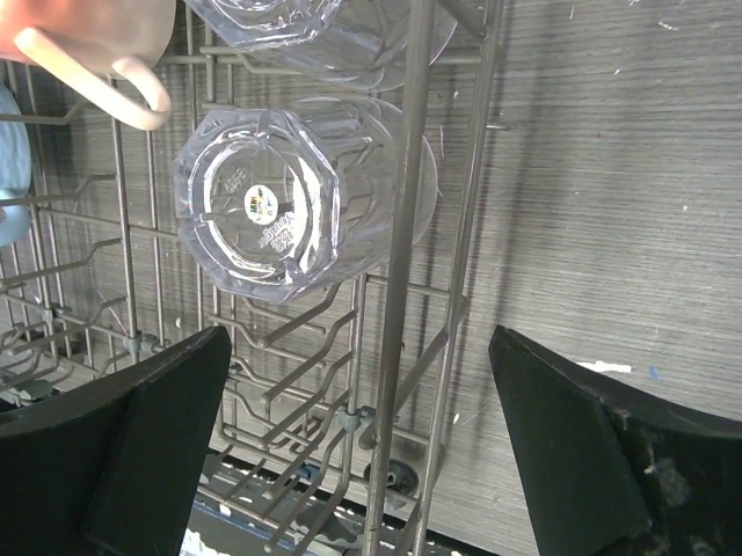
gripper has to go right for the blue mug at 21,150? no
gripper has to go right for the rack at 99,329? no
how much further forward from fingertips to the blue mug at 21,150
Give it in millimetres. Still 196 mm.
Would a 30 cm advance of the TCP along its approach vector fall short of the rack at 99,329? no
